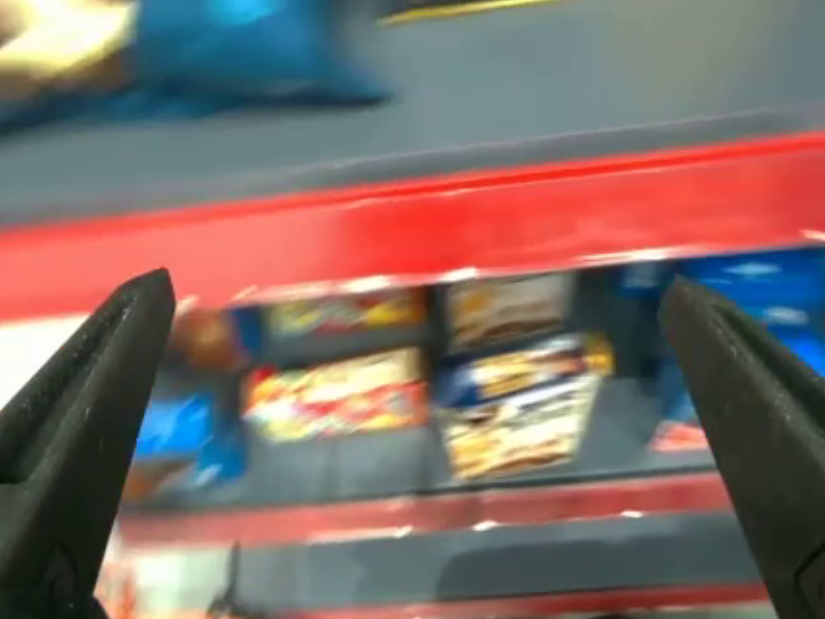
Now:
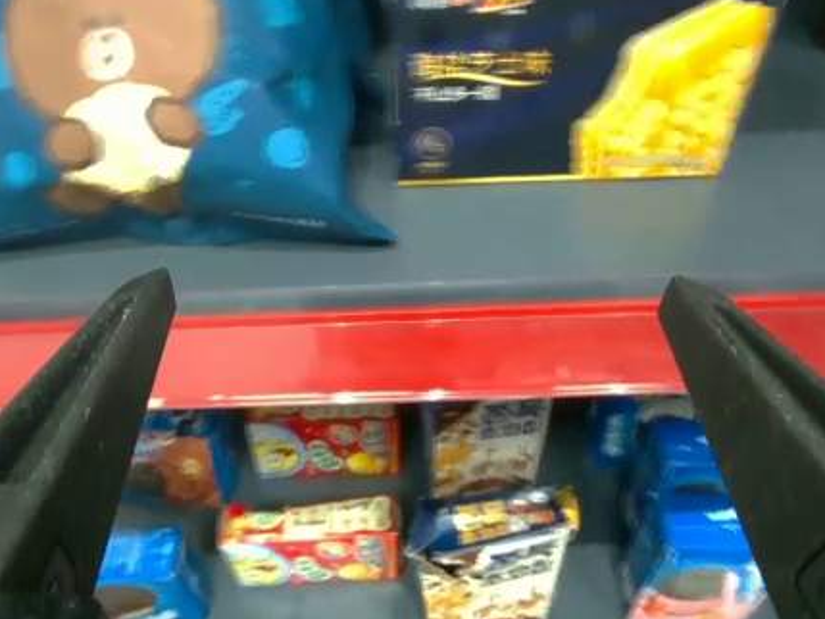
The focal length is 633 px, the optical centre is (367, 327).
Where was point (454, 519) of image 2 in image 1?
[478, 373]
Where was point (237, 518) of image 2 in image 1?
[264, 380]
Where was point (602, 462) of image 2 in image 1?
[623, 291]
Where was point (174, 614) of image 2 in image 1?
[217, 467]
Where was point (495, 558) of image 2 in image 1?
[520, 408]
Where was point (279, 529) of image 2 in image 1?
[306, 388]
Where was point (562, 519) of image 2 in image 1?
[587, 367]
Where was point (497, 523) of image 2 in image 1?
[522, 374]
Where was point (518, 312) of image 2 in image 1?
[538, 174]
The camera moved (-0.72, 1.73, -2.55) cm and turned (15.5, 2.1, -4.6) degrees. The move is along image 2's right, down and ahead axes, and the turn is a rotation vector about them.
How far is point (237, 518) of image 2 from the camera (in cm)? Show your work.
In image 1: (264, 380)
Lens distortion: small
With the camera's turn undone = (264, 380) rotated by (-15.5, -2.1, 4.6) degrees = (221, 552)
Disparity in y = 552 - 518 = 34 px
Pixels from centre = 552 - 327 = 225 px
Depth = (focal length * move down - pixels from centre * move ahead) / disparity = (633 * 1.73 - 225 * (-2.55)) / 34 = (1095.09 - (-573.75)) / 34 = 1668.84 / 34 = 49.1 cm
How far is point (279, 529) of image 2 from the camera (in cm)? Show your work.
In image 1: (306, 388)
Lens distortion: small
With the camera's turn undone = (306, 388) rotated by (-15.5, -2.1, 4.6) degrees = (265, 564)
Disparity in y = 564 - 529 = 35 px
Pixels from centre = 564 - 327 = 237 px
Depth = (focal length * move down - pixels from centre * move ahead) / disparity = (633 * 1.73 - 237 * (-2.55)) / 35 = (1095.09 - (-604.35)) / 35 = 1699.44 / 35 = 48.6 cm
